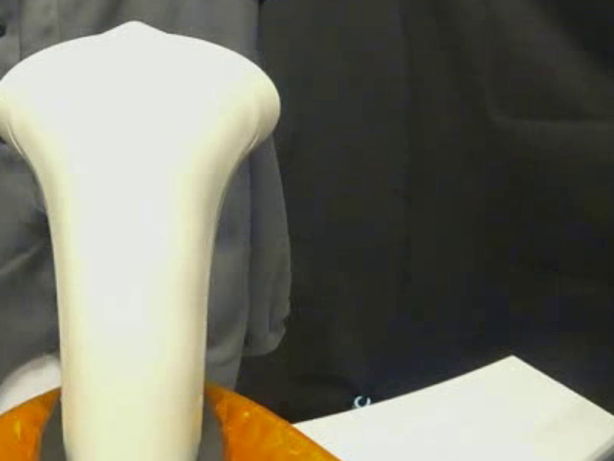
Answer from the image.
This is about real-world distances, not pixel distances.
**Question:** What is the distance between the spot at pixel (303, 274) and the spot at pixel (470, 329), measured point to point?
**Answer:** About 49 centimetres

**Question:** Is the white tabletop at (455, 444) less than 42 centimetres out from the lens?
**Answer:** Nope

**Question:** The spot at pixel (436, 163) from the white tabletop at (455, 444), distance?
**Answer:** About 80 centimetres

